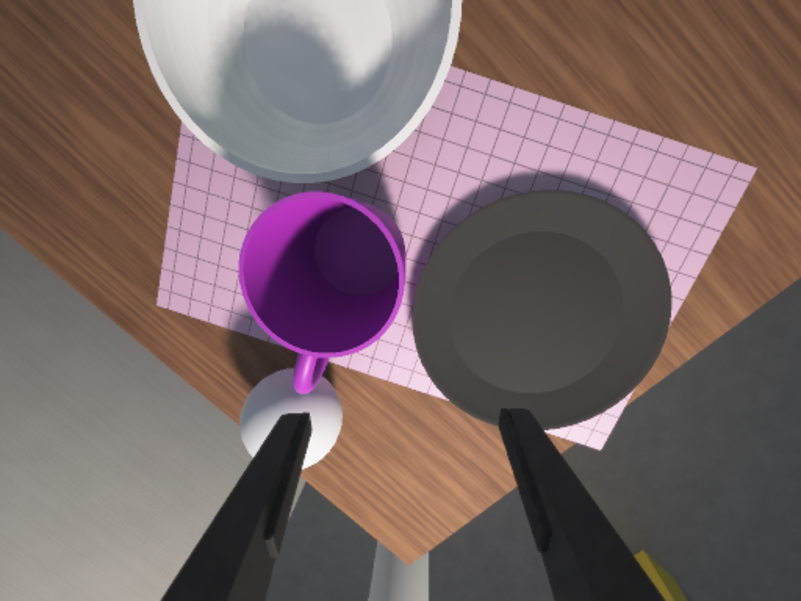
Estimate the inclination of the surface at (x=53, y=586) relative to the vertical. 0°
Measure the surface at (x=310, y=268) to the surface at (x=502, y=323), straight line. 0.14 m
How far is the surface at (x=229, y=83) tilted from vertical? 49°
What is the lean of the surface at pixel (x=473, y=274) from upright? 89°
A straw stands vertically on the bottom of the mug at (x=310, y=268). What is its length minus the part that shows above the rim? 0.09 m
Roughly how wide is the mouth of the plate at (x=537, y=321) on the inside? 0.16 m
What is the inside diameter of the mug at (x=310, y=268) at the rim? 0.07 m
